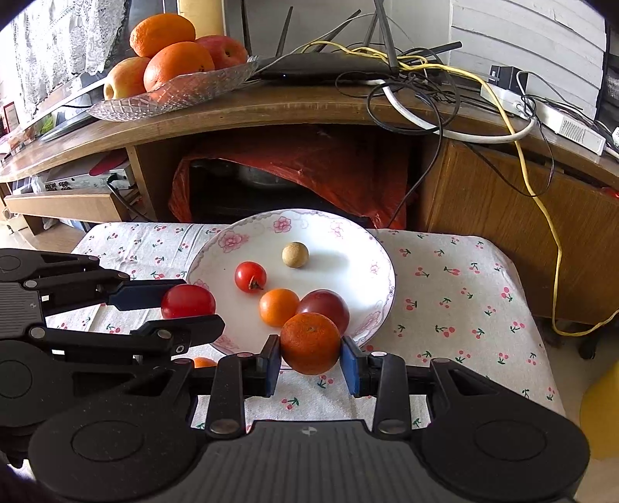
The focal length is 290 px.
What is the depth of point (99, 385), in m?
0.077
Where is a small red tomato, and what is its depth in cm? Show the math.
Pixel: (250, 276)
Edges: (250, 261), (250, 293)
Size in pixels = 293 - 261 = 32 px
Physical size ≈ 2.8 cm
Depth = focal length × physical size / size in pixels = 290 × 2.8 / 32 = 25.4 cm
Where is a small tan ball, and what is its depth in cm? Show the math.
Pixel: (295, 254)
Edges: (281, 255), (308, 255)
Size in pixels = 308 - 281 = 27 px
Physical size ≈ 2.6 cm
Depth = focal length × physical size / size in pixels = 290 × 2.6 / 27 = 27.9 cm
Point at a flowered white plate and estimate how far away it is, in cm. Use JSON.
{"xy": [341, 240], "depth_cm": 28.9}
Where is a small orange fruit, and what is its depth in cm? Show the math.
Pixel: (279, 307)
Edges: (262, 320), (293, 291)
Size in pixels = √((293 - 262)² + (320 - 291)²) = 42 px
Physical size ≈ 3.4 cm
Depth = focal length × physical size / size in pixels = 290 × 3.4 / 42 = 23.5 cm
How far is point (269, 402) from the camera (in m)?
0.195
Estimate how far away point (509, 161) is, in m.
0.230
